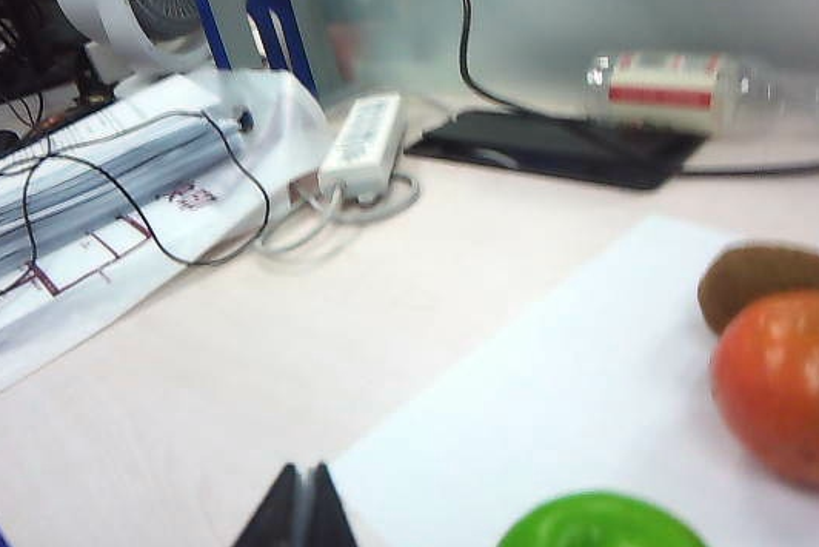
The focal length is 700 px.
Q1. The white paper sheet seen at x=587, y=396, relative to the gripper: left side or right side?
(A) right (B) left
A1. (A) right

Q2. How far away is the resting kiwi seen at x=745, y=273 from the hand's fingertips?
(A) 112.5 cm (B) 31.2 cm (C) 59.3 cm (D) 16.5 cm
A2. (B) 31.2 cm

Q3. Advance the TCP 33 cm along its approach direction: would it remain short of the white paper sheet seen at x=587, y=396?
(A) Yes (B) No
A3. (B) No

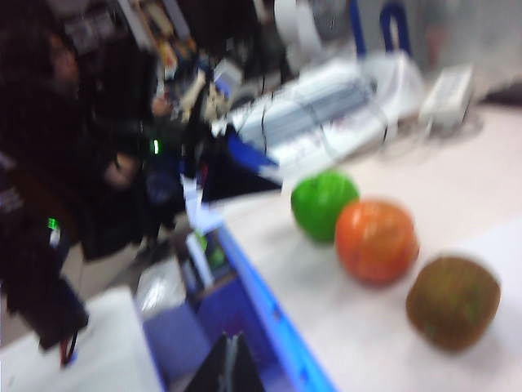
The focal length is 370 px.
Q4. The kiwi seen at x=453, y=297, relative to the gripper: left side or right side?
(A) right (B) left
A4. (A) right

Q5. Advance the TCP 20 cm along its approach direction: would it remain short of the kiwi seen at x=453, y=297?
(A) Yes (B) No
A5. (B) No

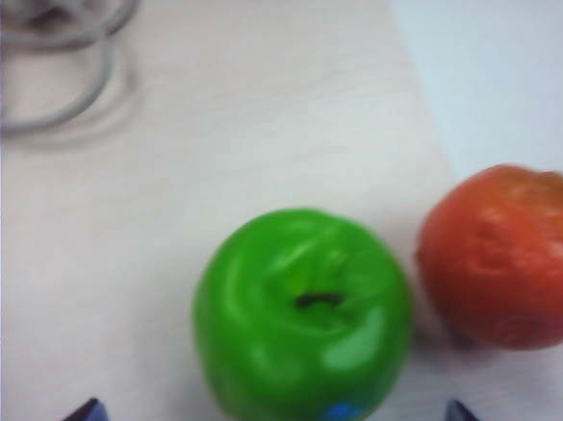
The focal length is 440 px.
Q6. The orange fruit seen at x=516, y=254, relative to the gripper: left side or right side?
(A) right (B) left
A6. (A) right

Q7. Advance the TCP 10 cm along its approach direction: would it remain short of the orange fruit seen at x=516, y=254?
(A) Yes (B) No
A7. (B) No

